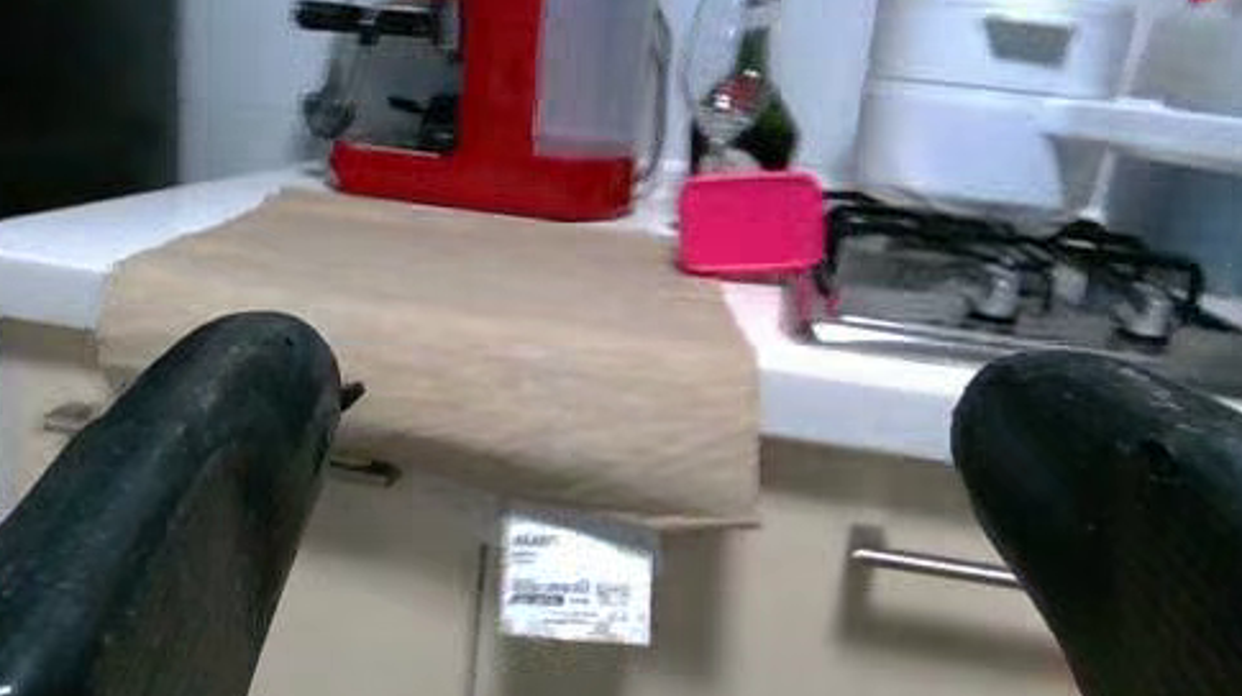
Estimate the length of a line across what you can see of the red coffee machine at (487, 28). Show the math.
True size ≈ 30.7 cm
Edge pixels: (299, 3), (651, 50)
Apparent size = √((651 − 299)² + (50 − 3)²) = 355 px
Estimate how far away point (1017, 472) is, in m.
0.09
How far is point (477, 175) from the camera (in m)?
0.81
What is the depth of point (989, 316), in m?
0.52
